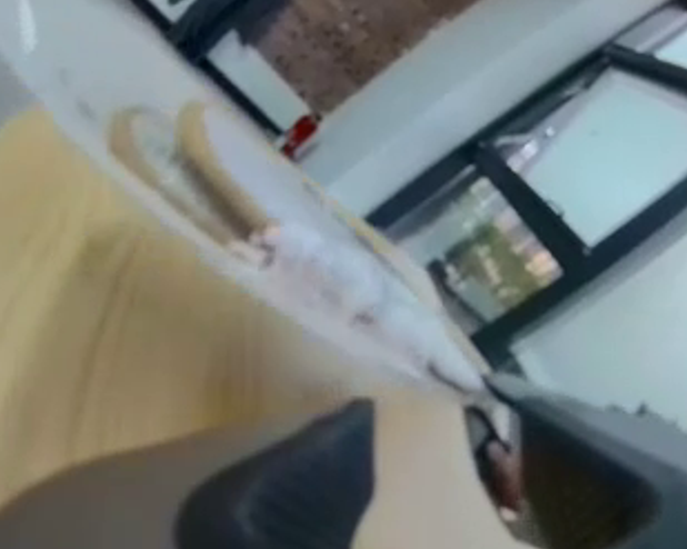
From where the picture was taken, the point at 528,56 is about 112.8 centimetres away.
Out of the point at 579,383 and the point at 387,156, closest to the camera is the point at 579,383.
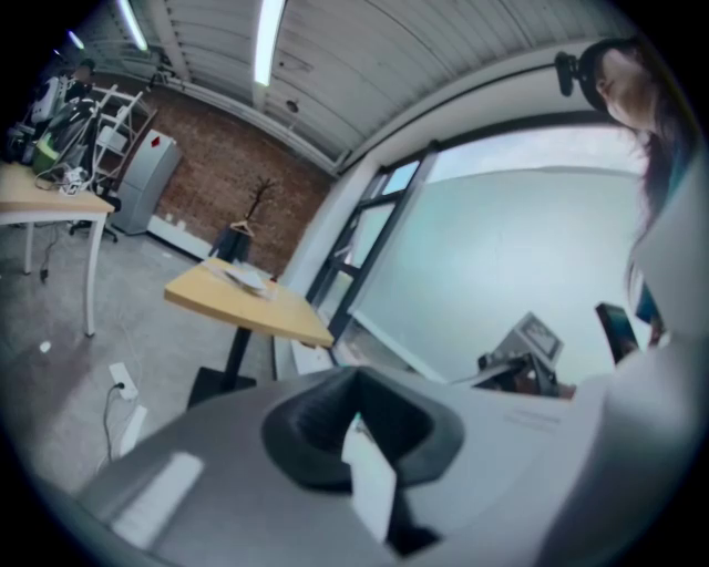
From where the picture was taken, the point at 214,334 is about 120.0 centimetres away.
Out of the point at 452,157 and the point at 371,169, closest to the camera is the point at 452,157.
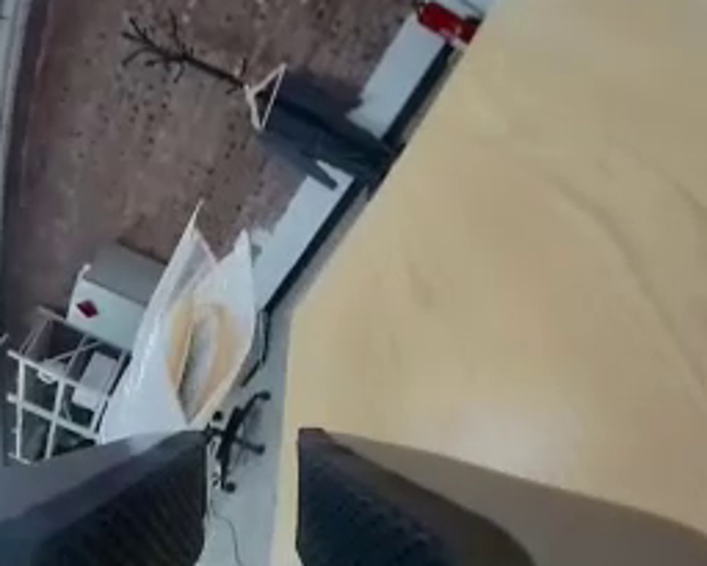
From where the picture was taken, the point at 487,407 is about 25.9 centimetres away.
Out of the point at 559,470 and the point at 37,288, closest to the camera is the point at 559,470.
